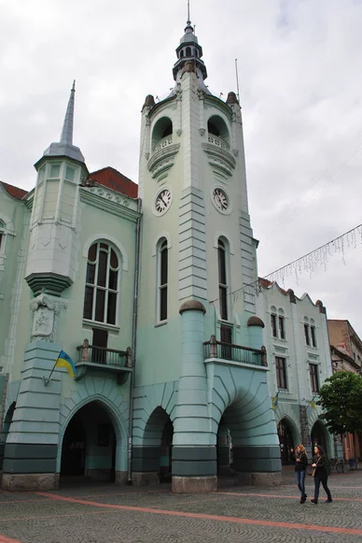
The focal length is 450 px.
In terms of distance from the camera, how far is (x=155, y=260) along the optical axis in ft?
79.7

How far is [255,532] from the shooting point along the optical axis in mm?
8975

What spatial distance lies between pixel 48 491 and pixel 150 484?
16.6 feet

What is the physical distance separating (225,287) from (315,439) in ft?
67.3

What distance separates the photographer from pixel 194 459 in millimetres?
17946

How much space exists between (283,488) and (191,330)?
24.6 ft

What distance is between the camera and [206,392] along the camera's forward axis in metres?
19.1

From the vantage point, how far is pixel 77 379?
2037cm

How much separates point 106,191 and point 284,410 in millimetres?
21045

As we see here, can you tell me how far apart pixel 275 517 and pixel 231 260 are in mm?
15130

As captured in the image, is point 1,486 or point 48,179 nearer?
point 1,486

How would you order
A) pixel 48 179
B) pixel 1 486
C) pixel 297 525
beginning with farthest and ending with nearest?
pixel 48 179 > pixel 1 486 > pixel 297 525

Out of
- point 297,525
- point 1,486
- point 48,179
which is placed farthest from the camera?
point 48,179

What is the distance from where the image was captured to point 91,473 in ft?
76.4

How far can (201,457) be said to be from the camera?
711 inches

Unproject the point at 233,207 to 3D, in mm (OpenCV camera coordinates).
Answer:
(3060, -3685, 25986)

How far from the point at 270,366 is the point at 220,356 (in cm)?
1489

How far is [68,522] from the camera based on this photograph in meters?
10.8

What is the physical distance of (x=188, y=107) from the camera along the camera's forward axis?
2560 cm

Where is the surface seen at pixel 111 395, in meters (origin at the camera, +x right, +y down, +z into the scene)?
(-3.33, 5.94, 21.50)

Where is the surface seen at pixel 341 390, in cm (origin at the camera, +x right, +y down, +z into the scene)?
(1109, 821, 3113)

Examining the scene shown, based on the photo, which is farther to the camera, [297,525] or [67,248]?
[67,248]
